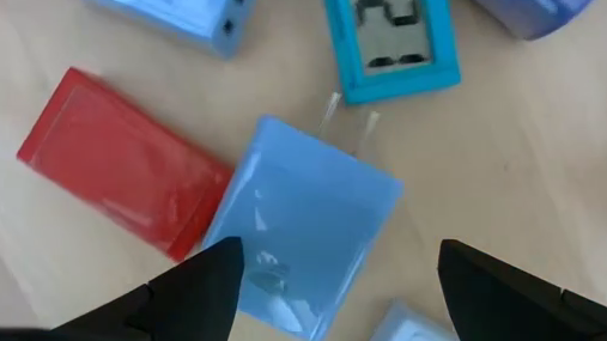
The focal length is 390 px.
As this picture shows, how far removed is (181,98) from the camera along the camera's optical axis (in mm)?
137

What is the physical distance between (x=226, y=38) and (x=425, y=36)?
6.2 centimetres

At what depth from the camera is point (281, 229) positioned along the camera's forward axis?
0.10 meters

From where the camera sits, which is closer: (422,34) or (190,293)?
(190,293)

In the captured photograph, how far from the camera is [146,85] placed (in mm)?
137

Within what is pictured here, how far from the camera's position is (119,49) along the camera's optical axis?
0.14 m

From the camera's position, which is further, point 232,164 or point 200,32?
point 232,164

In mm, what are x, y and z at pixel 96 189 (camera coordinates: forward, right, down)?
(128, -69, 6)

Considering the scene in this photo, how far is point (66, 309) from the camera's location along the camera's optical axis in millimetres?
144

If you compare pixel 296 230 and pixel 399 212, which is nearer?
pixel 296 230

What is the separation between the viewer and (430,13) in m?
0.12

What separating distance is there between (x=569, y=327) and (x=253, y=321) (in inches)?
4.23

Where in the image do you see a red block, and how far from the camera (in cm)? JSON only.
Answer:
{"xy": [121, 177], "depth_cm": 12.8}

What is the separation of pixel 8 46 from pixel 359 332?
0.16 metres

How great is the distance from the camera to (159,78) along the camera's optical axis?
13.7cm

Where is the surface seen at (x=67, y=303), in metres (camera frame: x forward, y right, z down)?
(0.143, -0.090, 0.050)

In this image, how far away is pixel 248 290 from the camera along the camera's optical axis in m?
0.11

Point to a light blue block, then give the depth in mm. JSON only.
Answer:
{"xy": [299, 237], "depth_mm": 105}

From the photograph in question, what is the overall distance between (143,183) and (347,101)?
72mm
